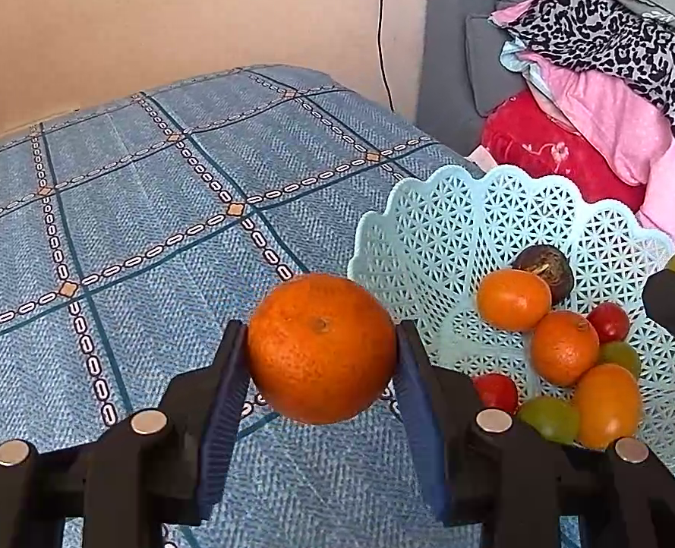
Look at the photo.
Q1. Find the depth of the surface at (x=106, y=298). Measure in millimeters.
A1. approximately 268 millimeters

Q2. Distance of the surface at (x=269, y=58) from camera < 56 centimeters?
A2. nope

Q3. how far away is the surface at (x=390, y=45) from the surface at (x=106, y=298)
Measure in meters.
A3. approximately 1.418 meters

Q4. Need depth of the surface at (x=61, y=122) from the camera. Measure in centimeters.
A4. approximately 43.1 centimeters

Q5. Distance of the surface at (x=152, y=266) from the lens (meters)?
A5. approximately 0.289 meters

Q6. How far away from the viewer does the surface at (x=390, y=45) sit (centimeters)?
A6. approximately 141.3 centimeters

